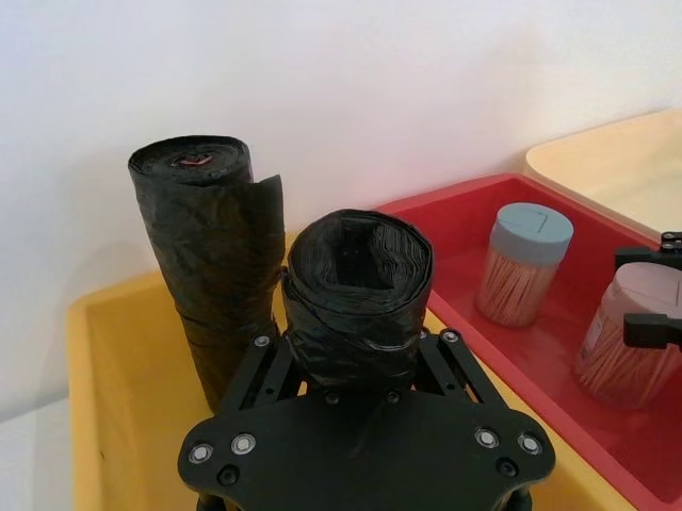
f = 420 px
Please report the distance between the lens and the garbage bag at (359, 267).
Approximately 13.4 centimeters.
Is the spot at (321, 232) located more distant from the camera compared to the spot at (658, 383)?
Nope.
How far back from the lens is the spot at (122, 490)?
Approximately 18.3 centimeters.
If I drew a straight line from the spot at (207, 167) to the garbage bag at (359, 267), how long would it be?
Approximately 7.3 centimeters.
